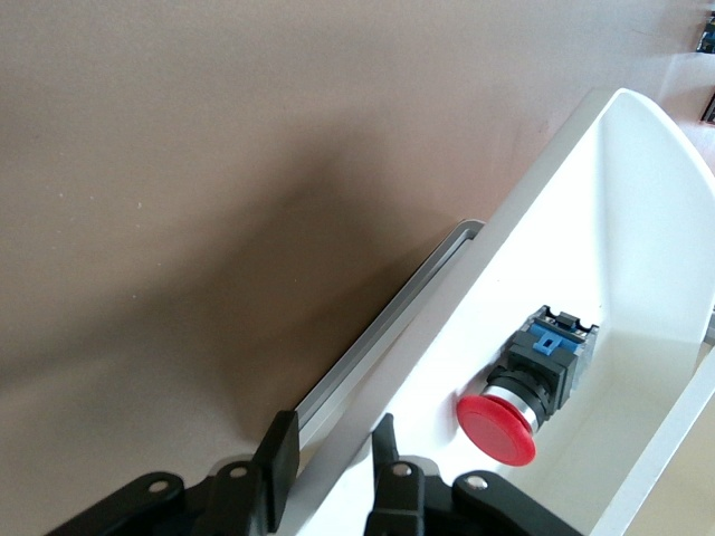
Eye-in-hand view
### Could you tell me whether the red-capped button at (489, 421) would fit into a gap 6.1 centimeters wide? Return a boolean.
true

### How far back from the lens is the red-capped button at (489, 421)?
~0.211 meters

